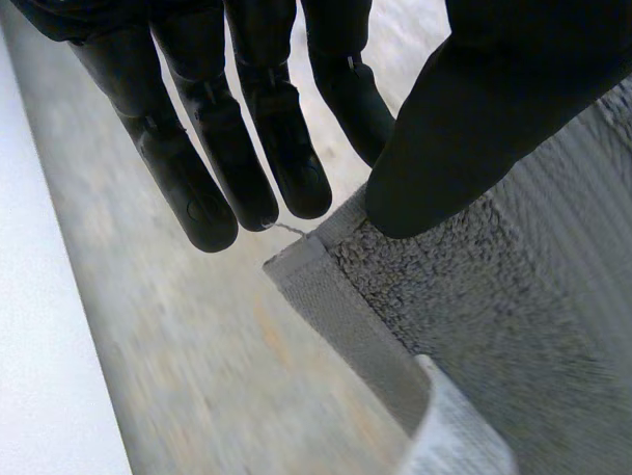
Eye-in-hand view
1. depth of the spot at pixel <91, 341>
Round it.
59 cm
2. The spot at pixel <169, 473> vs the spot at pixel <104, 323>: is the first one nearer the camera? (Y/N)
Y
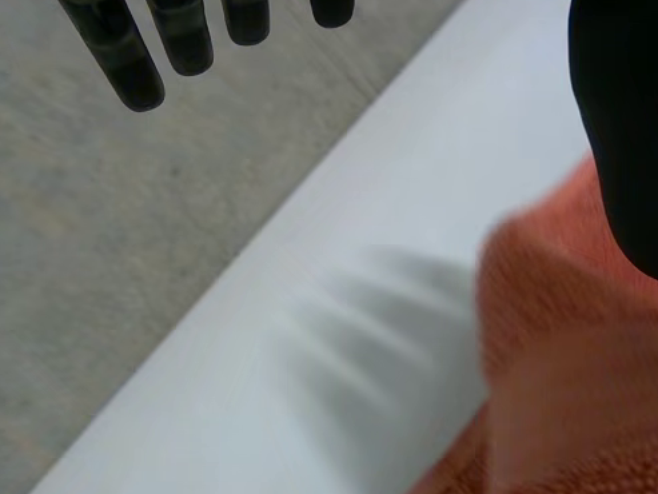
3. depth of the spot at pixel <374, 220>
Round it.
36 cm
